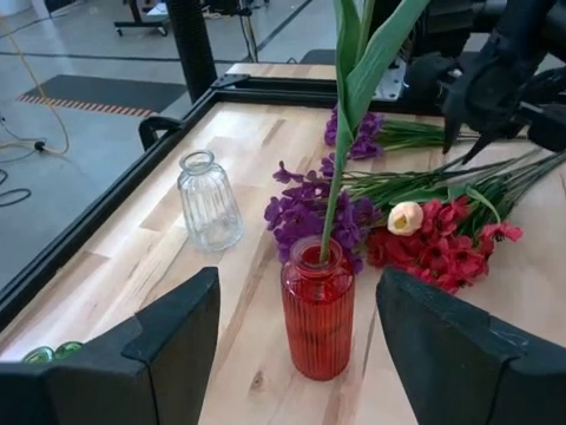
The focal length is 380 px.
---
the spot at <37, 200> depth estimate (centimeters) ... 199.2
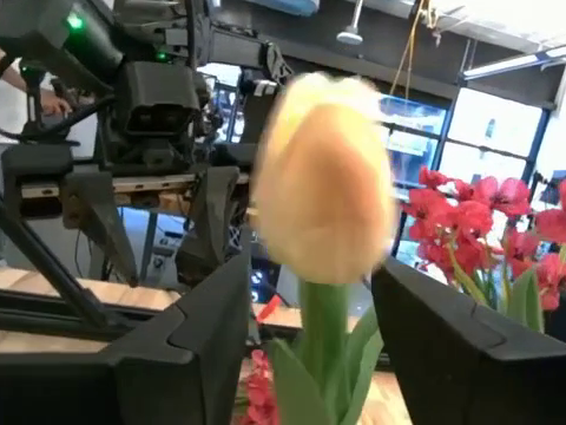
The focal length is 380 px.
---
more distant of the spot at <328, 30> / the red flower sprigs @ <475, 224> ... spot at <328, 30>
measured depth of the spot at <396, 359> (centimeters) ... 9.1
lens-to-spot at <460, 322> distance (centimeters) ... 6.8
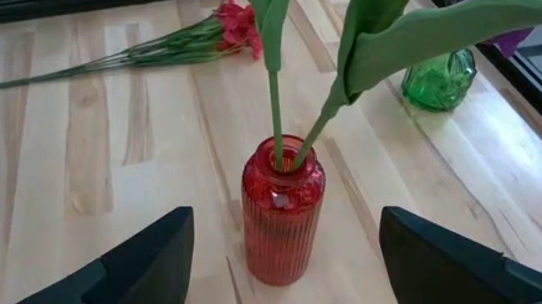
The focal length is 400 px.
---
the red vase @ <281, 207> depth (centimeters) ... 23.5
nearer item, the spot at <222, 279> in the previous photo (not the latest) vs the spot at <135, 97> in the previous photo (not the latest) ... spot at <222, 279> in the previous photo (not the latest)
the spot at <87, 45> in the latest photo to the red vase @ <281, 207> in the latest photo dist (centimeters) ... 39.0
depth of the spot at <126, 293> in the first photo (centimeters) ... 40.6
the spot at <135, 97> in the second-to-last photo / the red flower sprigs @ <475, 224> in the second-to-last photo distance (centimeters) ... 23.1
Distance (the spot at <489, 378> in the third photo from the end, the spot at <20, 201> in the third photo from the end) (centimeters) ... 242.7
